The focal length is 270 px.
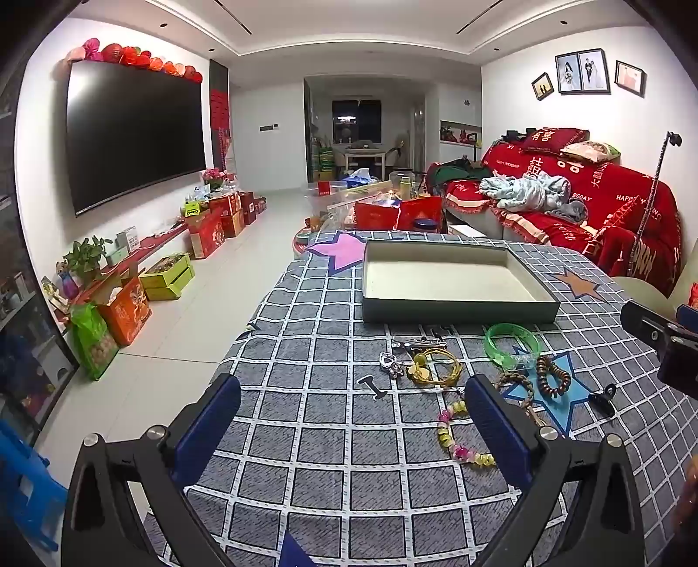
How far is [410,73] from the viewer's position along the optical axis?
131.33 inches

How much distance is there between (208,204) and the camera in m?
2.29

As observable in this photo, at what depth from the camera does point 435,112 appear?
391.1cm

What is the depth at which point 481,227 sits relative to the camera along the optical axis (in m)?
1.92

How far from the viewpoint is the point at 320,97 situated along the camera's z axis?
4.51 metres

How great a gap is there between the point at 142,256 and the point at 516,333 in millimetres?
1959

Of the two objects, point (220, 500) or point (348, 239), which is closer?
point (220, 500)

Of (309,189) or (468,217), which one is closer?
(309,189)

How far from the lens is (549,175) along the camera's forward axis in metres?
1.53

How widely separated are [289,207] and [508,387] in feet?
12.20

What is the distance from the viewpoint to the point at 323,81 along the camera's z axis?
3.92 m

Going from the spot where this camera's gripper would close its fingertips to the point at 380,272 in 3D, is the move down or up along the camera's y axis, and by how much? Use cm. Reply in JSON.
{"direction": "up", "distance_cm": 7.9}

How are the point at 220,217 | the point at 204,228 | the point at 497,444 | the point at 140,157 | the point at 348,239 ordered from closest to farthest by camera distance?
1. the point at 497,444
2. the point at 348,239
3. the point at 140,157
4. the point at 204,228
5. the point at 220,217

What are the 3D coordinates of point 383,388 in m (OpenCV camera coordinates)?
(0.030, 0.087, 0.251)

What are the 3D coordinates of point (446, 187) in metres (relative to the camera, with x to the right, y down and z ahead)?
(0.969, -1.135, 2.473)

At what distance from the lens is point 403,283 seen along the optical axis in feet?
1.40

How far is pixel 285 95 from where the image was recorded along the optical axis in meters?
3.71

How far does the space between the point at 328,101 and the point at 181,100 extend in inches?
149.72

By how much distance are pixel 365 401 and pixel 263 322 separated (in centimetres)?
18.2

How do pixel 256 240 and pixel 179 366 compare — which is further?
pixel 256 240

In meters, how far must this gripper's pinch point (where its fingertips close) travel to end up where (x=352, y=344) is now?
0.18

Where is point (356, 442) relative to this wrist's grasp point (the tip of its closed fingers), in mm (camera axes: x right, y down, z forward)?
(4, 85, 70)

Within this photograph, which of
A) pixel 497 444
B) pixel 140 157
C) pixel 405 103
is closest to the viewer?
pixel 497 444

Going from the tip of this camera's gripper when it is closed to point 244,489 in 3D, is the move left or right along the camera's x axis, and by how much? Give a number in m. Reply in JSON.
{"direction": "left", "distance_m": 0.083}

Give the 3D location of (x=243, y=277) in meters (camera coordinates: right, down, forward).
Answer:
(-0.746, -0.147, 1.734)

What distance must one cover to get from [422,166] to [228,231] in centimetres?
425.9

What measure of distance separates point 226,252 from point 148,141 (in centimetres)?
127.0
